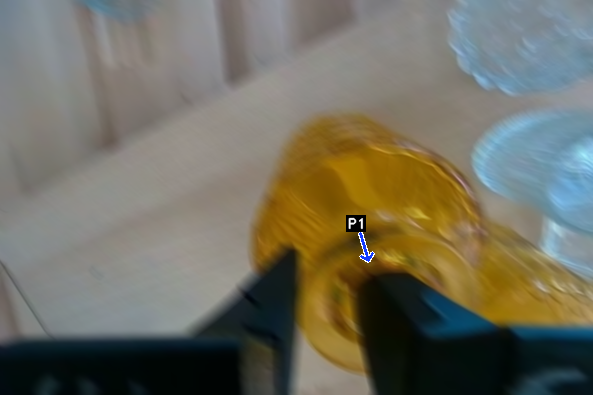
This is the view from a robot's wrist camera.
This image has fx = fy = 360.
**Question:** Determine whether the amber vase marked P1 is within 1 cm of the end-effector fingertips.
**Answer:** No

